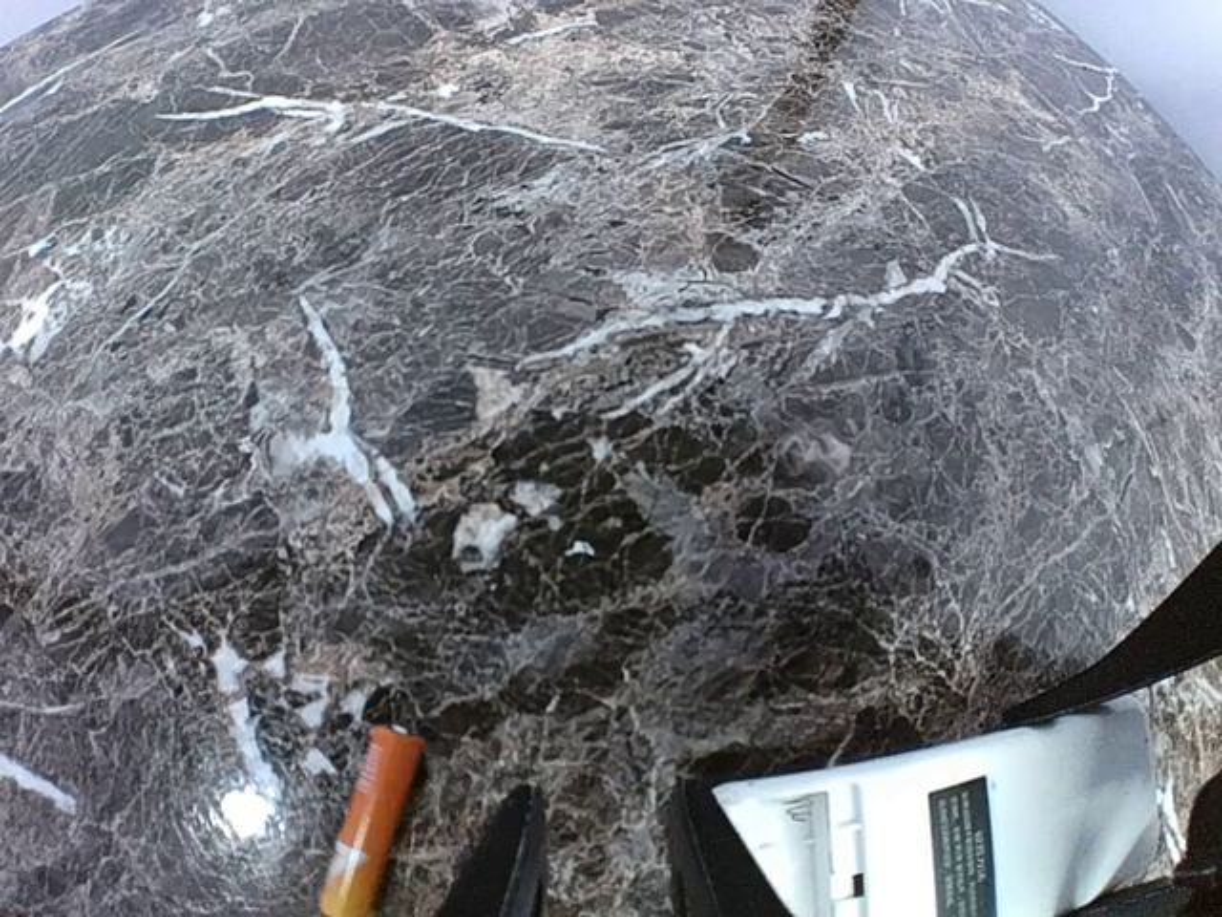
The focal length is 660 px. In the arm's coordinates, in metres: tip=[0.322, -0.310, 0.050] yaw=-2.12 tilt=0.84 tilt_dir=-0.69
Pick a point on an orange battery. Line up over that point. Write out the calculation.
Orange battery: at (396, 753)
Going straight down, the gripper lands at: (582, 788)
Gap right in the image ≈ -0.039 m
Gap up in the image ≈ 0.007 m
Image right, in the arm's axes = (cos(yaw), sin(yaw)) = (cos(-2.12), sin(-2.12)) = (-0.522, -0.853)
Image up, in the arm's axes = (-sin(yaw), cos(yaw)) = (0.853, -0.522)
Move = gap right * image right + gap up * image up = -0.039 * (-0.522, -0.853) + 0.007 * (0.853, -0.522) = (0.026, 0.030) m
Target = tip + move = (0.322, -0.310) + (0.026, 0.030) = (0.348, -0.280) m
Length of the move = sqrt(0.026^2 + 0.030^2) = 0.040 m
Lined up already (within 0.02 m)? 0.040 >= 0.02, so no
